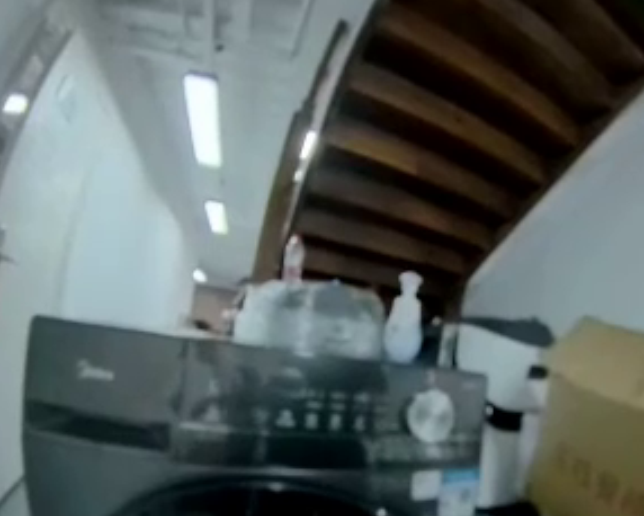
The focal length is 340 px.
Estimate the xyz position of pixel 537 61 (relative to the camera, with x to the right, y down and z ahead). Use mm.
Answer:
(865, -961, 1313)

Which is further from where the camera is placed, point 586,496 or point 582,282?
point 582,282

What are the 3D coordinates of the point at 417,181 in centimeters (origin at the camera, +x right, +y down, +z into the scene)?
(48.5, -42.3, 181.4)

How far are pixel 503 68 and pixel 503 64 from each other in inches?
1.04

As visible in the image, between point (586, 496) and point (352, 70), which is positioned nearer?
point (586, 496)

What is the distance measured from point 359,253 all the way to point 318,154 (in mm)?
741

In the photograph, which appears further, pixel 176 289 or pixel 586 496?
pixel 176 289

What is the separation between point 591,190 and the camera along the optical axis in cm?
146.2

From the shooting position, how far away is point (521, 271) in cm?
183.0

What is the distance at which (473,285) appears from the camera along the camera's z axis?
2.245m

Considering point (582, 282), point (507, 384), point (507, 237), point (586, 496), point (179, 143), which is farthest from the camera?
point (179, 143)

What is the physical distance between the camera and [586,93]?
1324 millimetres

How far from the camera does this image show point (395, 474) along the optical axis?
347 mm

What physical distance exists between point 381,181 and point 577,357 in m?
1.411

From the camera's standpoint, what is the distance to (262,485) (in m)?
0.332

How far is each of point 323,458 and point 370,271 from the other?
6.371 feet

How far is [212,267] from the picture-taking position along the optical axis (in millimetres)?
5002

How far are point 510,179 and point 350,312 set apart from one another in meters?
1.233

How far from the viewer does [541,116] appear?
4.660 ft

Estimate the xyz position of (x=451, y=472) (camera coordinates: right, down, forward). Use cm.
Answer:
(15.3, 27.6, 35.8)

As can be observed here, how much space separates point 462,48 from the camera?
1.357 metres

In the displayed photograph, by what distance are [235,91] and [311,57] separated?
88.0 centimetres

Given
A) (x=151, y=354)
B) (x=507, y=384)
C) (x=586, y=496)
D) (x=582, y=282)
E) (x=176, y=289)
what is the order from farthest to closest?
(x=176, y=289) > (x=582, y=282) > (x=507, y=384) > (x=586, y=496) > (x=151, y=354)
